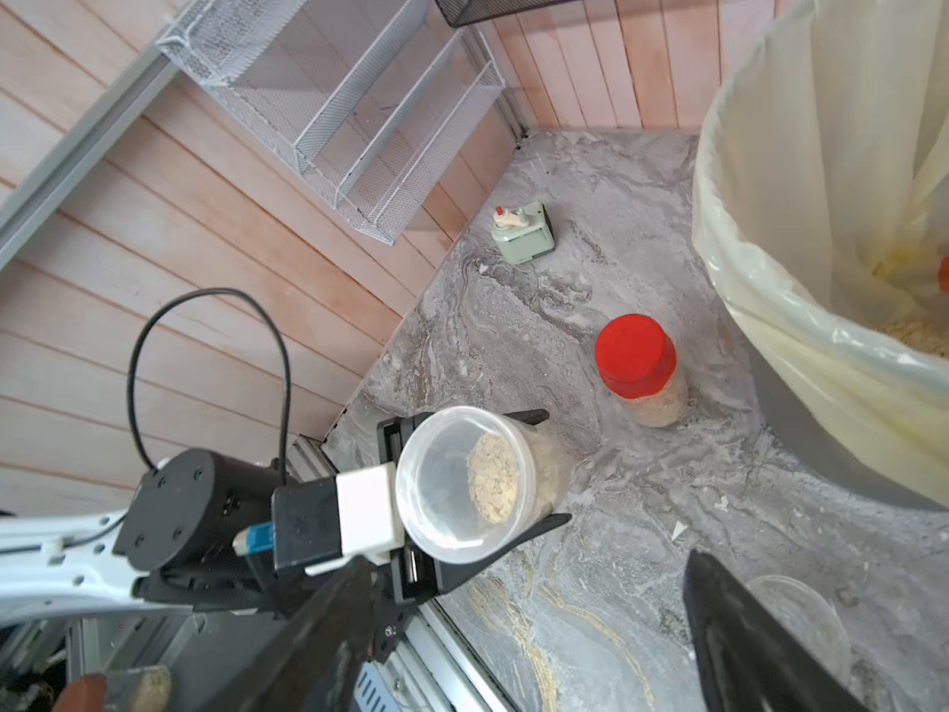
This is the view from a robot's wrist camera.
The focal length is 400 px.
Which is nearer the gripper: the bag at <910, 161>, or the red lid at <634, 345>?
red lid
